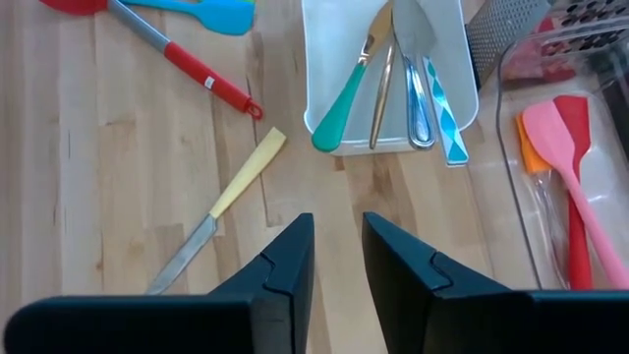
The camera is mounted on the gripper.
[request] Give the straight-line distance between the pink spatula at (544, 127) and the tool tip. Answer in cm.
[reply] 29.9
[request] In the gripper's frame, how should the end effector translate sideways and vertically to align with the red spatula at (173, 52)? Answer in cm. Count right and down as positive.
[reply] -16.5, -5.9
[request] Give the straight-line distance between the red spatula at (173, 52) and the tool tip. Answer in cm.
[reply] 33.1
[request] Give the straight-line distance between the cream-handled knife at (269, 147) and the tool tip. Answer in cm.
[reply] 22.9
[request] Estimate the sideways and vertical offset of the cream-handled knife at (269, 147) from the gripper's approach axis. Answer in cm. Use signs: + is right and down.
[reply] -5.4, 3.3
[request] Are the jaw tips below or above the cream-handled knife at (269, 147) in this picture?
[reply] below
